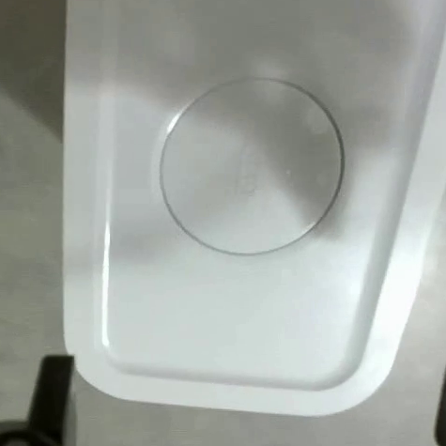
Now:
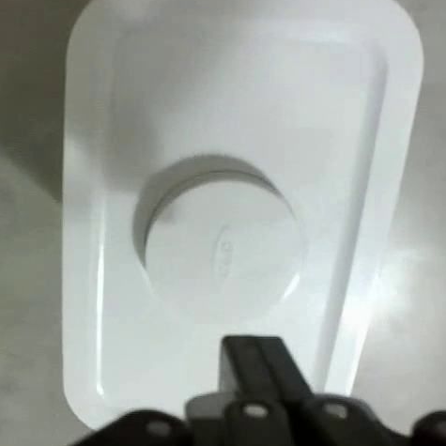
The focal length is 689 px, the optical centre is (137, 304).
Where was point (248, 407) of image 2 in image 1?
on the gripper
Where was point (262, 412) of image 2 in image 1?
on the gripper
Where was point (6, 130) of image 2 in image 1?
out of view
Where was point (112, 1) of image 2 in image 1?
out of view
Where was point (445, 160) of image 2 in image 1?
out of view
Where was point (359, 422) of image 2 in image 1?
on the gripper
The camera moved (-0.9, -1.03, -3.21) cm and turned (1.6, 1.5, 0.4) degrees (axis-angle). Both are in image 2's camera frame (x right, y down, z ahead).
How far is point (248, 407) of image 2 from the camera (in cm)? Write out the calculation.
Same point in image 1: it moves with the camera, so can't triangulate
Depth by eye ≈ 12.7 cm
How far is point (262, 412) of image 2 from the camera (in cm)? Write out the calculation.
Same point in image 1: it moves with the camera, so can't triangulate
Depth by eye ≈ 12.5 cm
